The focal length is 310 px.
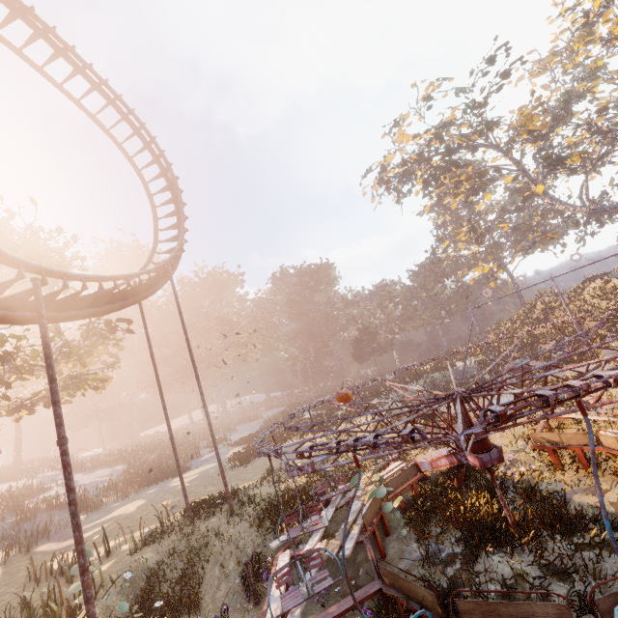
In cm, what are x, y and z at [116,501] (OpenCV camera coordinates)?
(-1496, 1496, 2400)

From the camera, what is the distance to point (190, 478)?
2342cm

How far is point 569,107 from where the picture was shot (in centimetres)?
3020

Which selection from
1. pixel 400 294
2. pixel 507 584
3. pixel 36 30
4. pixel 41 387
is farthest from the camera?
pixel 400 294

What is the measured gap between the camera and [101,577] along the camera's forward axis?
1048 centimetres

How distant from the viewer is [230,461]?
909 inches

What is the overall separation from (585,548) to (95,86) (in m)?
25.5

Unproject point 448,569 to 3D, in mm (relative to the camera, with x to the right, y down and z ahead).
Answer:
(2999, 5593, 6641)

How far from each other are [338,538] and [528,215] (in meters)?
61.3

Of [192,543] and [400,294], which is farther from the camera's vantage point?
[400,294]

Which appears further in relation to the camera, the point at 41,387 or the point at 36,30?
the point at 41,387

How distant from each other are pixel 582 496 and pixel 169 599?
12254mm

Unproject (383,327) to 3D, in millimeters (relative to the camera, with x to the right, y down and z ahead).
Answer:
(17150, 4315, 70812)

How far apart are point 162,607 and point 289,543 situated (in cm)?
442

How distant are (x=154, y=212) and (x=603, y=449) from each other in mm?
22165

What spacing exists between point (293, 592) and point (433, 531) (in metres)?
4.63

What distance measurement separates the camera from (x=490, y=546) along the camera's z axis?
692cm

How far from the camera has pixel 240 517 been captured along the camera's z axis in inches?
484

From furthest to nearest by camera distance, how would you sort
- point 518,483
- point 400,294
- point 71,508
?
1. point 400,294
2. point 518,483
3. point 71,508

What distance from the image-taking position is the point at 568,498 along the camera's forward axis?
7777 millimetres

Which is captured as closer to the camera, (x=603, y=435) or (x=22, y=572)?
(x=603, y=435)

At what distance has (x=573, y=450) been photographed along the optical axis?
950 centimetres

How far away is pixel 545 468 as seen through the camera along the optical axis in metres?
9.49
